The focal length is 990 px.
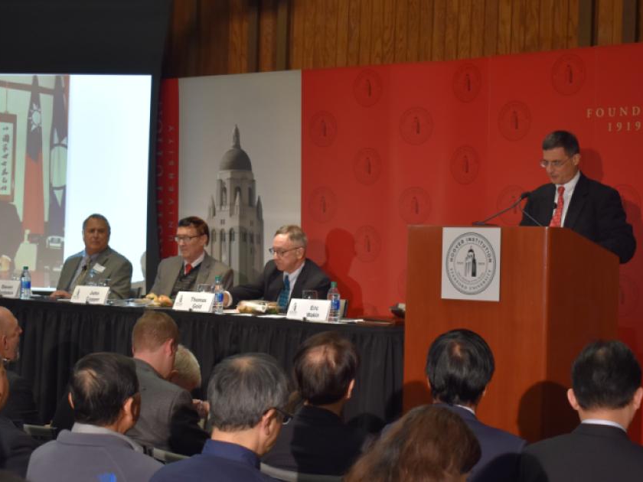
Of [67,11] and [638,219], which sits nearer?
[638,219]

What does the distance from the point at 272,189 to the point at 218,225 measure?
508 mm

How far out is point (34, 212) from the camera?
23.9 ft

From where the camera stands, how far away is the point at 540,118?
615 cm

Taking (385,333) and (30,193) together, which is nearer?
(385,333)

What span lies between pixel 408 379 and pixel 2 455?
1.59 m

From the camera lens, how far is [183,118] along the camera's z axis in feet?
24.7

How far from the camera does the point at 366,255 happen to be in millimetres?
6833

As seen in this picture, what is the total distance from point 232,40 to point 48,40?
1.41 m

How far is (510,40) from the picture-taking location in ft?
21.6

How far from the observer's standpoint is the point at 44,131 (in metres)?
7.27

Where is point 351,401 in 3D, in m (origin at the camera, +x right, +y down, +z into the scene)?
(0.14, 0.72, 4.45)

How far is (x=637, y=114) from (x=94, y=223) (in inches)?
135

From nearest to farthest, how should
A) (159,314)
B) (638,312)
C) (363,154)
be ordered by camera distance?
(159,314), (638,312), (363,154)

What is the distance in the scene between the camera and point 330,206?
22.9ft

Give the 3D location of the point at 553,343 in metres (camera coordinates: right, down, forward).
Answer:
(0.80, 0.35, 3.41)

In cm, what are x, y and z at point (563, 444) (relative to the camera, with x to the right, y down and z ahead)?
(56, 47, 230)

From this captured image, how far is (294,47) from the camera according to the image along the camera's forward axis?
7.49 metres

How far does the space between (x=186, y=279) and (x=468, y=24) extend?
2.60 meters

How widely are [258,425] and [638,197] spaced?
4271 millimetres

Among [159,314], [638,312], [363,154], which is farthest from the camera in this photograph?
[363,154]

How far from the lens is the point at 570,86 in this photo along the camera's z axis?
605cm

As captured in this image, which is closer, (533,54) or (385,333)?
(385,333)
